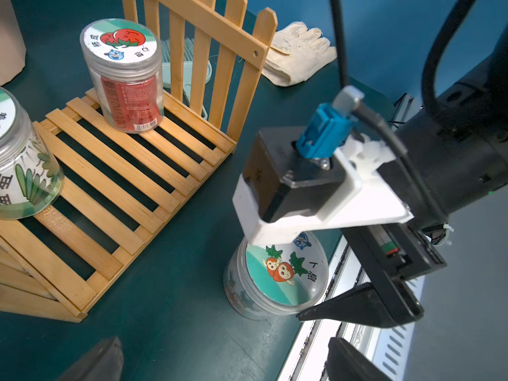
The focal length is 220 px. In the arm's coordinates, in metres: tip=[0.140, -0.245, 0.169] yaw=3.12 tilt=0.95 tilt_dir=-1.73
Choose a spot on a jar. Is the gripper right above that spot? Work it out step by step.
Jar: pixel (120, 45)
Spot straight below the gripper: (194, 340)
Offset right in the picture ≈ -0.101 m
Offset up in the picture ≈ 0.258 m
Picture right, in the arm's axes = (cos(yaw), sin(yaw)) = (cos(3.12), sin(3.12)) = (-1.000, 0.022)
Picture up, in the arm's axes = (-sin(yaw), cos(yaw)) = (-0.022, -1.000)
Move = offset right × picture right + offset up × picture up = -0.101 × (-1.000, 0.022) + 0.258 × (-0.022, -1.000) = (0.095, -0.260) m
Goal = tip + move = (0.140, -0.245) + (0.095, -0.260) = (0.235, -0.505) m
Length of the move = √(0.095² + (-0.260)²) = 0.277 m
Lined up (within 0.02 m)? 0.277 ≥ 0.02, so no
